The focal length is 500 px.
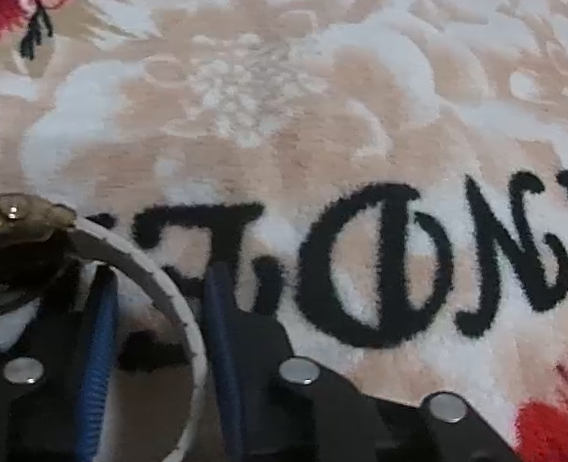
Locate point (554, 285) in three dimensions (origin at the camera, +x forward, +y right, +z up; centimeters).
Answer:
(14.4, 8.9, -2.1)

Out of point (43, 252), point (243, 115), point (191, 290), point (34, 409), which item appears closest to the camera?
point (34, 409)

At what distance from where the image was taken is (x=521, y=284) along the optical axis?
142 mm

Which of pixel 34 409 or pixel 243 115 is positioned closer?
pixel 34 409

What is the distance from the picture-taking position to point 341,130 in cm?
16.1

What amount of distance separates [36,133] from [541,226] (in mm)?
173

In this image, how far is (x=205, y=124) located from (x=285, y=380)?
4.01 inches

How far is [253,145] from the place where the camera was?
15.5 centimetres

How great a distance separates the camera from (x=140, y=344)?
11.5 cm

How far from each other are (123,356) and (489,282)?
0.10 meters

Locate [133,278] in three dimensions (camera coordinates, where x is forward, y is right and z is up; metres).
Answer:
(0.108, -0.033, -0.011)

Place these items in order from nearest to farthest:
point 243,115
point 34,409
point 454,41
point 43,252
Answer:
point 34,409 → point 43,252 → point 243,115 → point 454,41

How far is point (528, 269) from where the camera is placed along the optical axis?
0.477 ft

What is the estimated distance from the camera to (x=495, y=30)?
220 mm

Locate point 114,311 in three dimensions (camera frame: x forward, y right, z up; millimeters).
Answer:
(105, -37, -18)

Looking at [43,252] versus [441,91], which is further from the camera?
[441,91]

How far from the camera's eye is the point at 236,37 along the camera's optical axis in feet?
0.60

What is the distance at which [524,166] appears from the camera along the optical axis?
17.1 centimetres

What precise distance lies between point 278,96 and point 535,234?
10.2cm

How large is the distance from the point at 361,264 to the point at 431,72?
3.77 inches

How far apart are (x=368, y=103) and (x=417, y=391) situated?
3.87 inches

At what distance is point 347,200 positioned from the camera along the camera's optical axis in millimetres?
147

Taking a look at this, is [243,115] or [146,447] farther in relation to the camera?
[243,115]
